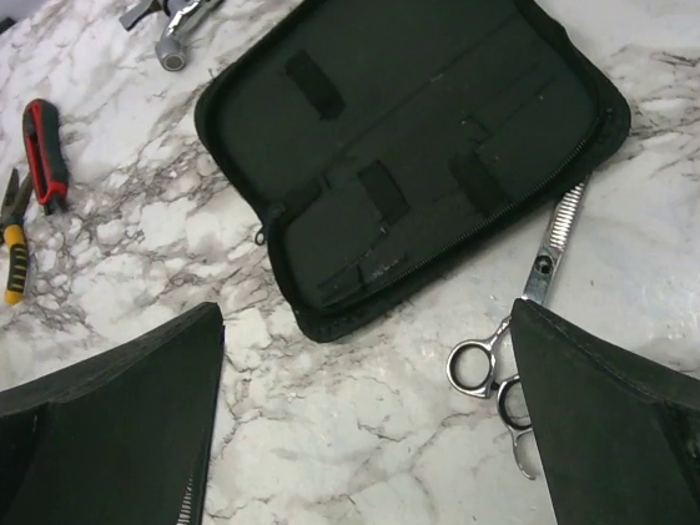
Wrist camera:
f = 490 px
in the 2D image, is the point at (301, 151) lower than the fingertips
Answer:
No
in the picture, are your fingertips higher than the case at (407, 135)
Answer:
No
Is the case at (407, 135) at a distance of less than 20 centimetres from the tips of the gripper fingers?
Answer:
Yes
